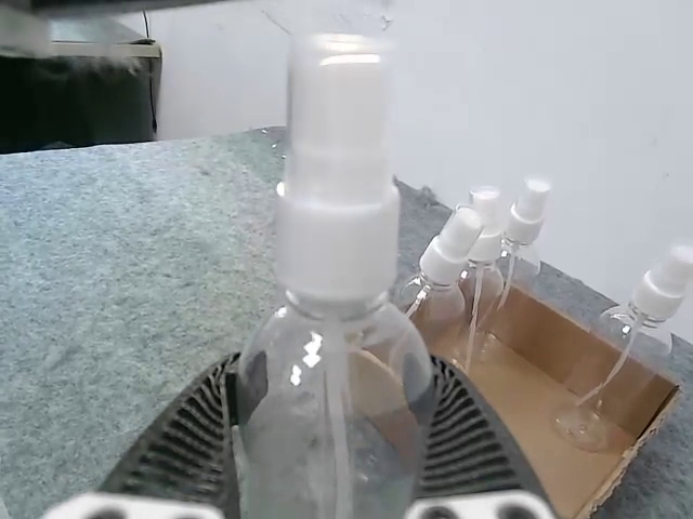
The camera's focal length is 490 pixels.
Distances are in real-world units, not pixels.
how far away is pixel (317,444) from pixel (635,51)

52.1 centimeters.

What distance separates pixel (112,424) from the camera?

32.1 centimeters.

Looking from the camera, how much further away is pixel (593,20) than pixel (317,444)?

38.9 centimeters.

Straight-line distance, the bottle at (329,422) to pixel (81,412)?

29.3 centimeters.

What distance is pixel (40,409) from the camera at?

32.6 centimeters.

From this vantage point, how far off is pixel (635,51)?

47.3 centimeters.

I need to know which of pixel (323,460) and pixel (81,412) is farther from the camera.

Pixel (81,412).

